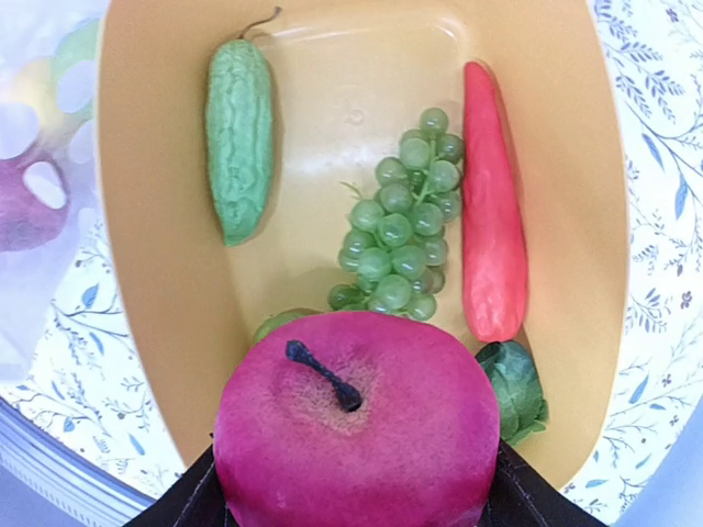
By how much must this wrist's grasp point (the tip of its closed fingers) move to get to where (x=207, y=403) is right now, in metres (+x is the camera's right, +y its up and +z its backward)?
(-0.082, -0.026, -0.092)

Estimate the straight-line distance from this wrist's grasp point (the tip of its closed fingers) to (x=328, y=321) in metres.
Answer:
0.04

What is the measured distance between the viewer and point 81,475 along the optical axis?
1.028 ft

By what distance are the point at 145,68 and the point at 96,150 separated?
5.4cm

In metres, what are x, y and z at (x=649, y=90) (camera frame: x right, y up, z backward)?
(0.238, 0.137, -0.213)

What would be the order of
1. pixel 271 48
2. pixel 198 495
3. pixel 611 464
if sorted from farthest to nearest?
pixel 611 464 > pixel 271 48 > pixel 198 495

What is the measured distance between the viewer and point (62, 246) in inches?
10.29

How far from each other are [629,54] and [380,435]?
0.33m

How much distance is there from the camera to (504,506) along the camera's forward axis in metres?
0.07

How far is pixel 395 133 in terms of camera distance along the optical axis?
9.11 inches

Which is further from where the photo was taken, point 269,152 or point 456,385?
point 269,152

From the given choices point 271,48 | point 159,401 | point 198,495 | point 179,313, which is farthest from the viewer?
point 271,48

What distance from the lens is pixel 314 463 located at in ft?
0.20

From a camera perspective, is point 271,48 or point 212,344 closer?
point 212,344

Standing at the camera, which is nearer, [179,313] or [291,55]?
[179,313]

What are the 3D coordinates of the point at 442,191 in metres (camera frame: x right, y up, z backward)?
(0.051, 0.040, -0.207)

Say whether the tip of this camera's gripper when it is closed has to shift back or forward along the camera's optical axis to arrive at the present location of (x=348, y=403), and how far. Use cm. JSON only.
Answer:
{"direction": "back", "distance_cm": 2.0}

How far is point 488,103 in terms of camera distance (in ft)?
0.66

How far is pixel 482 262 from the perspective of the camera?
0.678 ft

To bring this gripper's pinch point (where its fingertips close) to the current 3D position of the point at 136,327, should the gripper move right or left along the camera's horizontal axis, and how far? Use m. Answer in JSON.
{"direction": "left", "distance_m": 0.096}

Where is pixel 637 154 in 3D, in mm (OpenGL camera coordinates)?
(220, 83, -224)

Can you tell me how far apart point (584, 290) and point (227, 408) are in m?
0.16

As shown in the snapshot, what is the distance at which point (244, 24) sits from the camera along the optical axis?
20.1 cm

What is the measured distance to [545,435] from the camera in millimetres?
175

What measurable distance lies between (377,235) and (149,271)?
125mm

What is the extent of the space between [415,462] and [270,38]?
257mm

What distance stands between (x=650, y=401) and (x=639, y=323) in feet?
0.30
